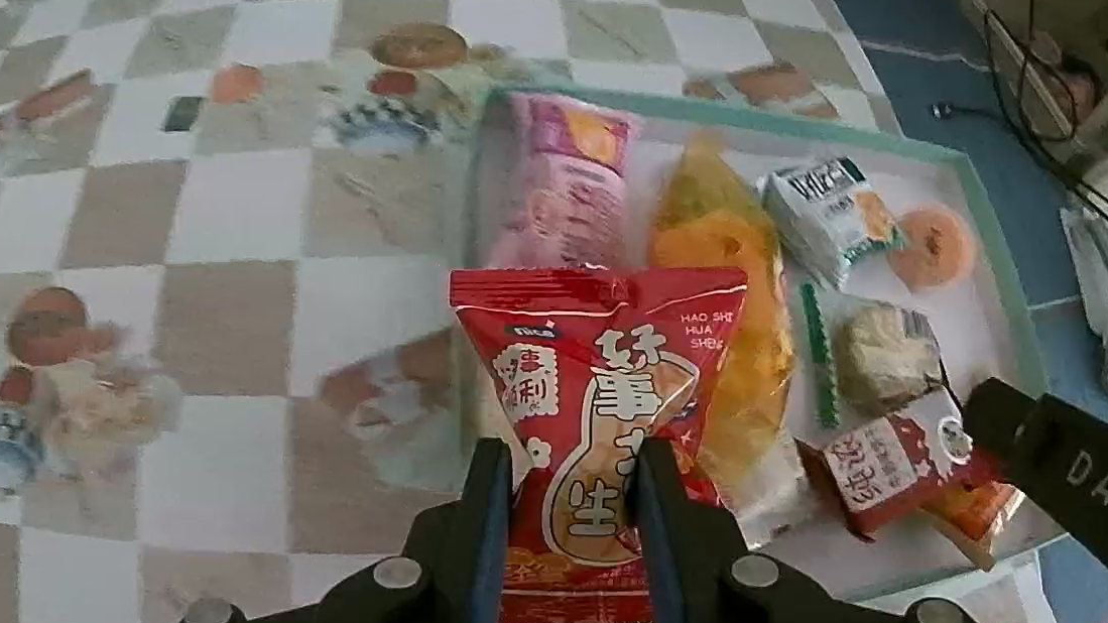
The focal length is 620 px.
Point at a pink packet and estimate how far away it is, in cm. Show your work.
Position in the image: (566, 217)
Edges: (513, 180), (624, 191)
Size in the image = sqrt((624 - 513)^2 + (191 - 180)^2) = 112 px
True size ≈ 4.5 cm
Depth = focal length * true size / size in the image = 620 * 4.5 / 112 = 24.9 cm
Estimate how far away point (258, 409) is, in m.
0.217
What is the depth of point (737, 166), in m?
0.309
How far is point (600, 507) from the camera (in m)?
0.115
